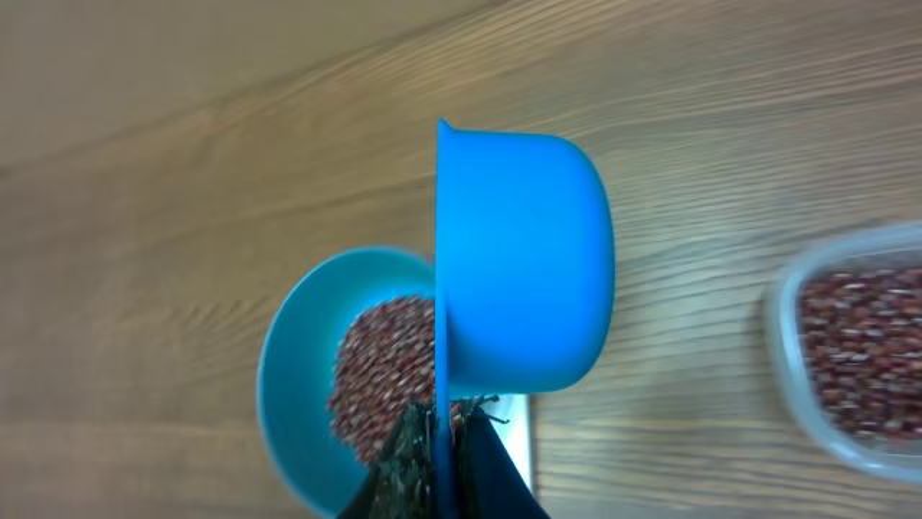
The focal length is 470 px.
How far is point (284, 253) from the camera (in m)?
0.472
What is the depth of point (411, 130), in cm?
44.5
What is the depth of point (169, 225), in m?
0.554
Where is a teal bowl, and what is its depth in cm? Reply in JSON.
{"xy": [372, 274], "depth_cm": 33.9}
